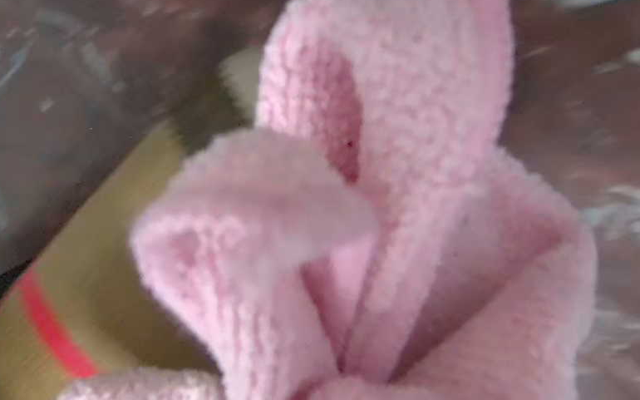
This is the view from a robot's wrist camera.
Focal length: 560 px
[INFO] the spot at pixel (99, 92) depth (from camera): 6.4in
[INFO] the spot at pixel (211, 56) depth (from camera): 5.9in
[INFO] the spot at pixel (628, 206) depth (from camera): 5.5in
